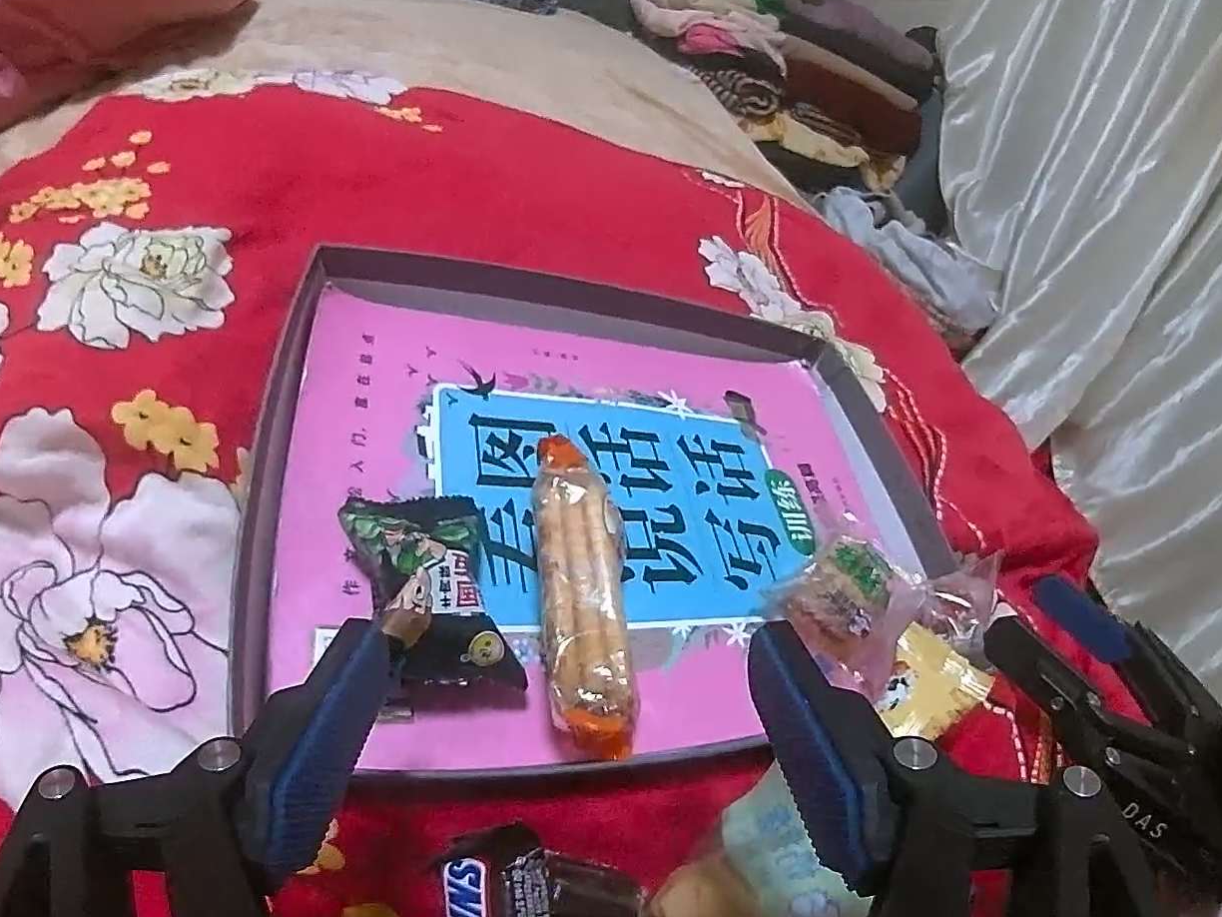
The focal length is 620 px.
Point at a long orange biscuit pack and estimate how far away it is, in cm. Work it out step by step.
Location: (581, 593)
Edge pixels: (540, 601), (622, 593)
Apparent size = sqrt((622 - 540)**2 + (601 - 593)**2) = 82 px
True size ~ 2.4 cm
Distance = focal length * true size / apparent size = 620 * 2.4 / 82 = 18.1 cm
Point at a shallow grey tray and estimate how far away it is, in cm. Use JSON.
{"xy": [546, 768], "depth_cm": 14.7}
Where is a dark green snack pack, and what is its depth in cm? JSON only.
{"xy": [426, 573], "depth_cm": 17.2}
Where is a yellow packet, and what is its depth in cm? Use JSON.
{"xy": [930, 678], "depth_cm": 17.5}
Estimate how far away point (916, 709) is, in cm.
16.8
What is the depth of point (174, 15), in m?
0.460
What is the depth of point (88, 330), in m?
0.188
